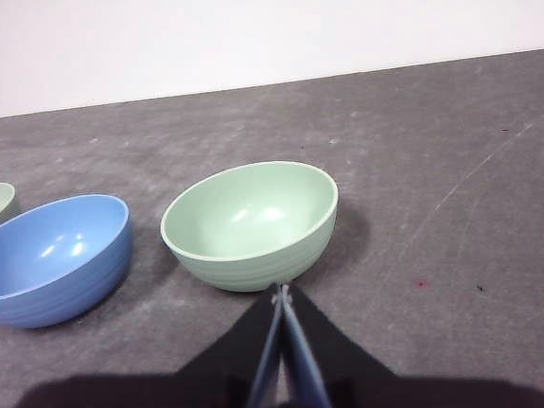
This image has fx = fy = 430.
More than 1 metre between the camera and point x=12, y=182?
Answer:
No
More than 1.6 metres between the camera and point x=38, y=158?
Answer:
No
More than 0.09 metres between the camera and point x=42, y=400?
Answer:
No
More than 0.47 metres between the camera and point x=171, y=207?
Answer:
No
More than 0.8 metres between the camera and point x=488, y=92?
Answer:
No
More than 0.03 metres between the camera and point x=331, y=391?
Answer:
Yes
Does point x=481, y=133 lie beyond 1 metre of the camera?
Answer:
No
